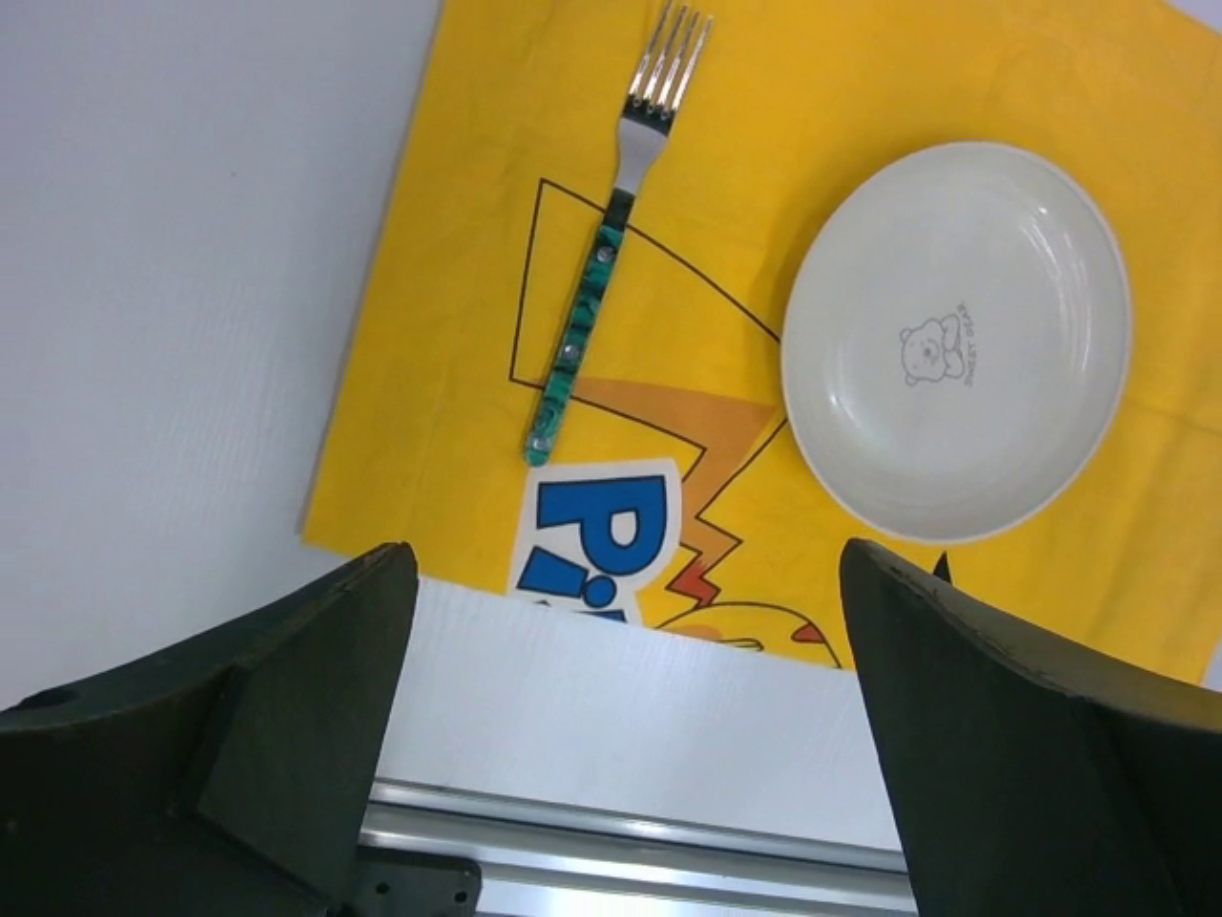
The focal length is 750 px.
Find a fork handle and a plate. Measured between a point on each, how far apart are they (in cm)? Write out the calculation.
Fork handle: pixel (604, 253), depth: about 34.1 cm
Plate: pixel (957, 342), depth: about 39.3 cm
Offset in the image plane: about 18.9 cm
Depth offset = 39.3 - 34.1 = 5.2 cm
Total distance = sqrt(offset in the image plane^2 + depth offset^2) = sqrt(18.9^2 + 5.2^2) = 19.6 cm
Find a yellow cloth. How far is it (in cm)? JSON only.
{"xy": [812, 94], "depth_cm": 35.5}
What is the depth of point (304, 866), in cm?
9.9
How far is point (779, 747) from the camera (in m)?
0.421
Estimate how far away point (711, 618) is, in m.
0.394
